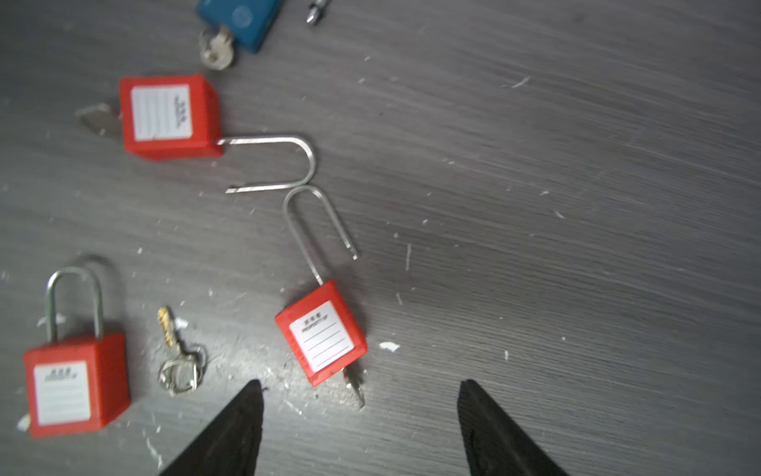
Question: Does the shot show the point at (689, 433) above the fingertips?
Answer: no

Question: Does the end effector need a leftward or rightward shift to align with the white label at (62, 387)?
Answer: left

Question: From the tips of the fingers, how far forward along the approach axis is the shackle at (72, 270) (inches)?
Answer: approximately 3.0 in

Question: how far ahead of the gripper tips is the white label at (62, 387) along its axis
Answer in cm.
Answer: approximately 3.7 cm

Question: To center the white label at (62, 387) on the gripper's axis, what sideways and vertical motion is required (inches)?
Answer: left: 6.5 in; down: 1.9 in

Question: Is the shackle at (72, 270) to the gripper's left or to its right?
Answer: left

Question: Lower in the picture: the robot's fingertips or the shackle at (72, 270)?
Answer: the robot's fingertips

